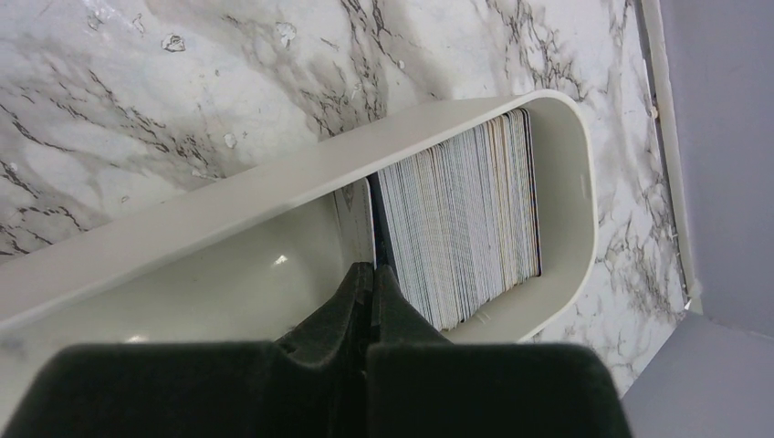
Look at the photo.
How far forward, along the gripper's axis, is the credit cards from the tips of the jaws?
about 2.5 centimeters
Check: the credit cards lies to the left of the end effector?
no
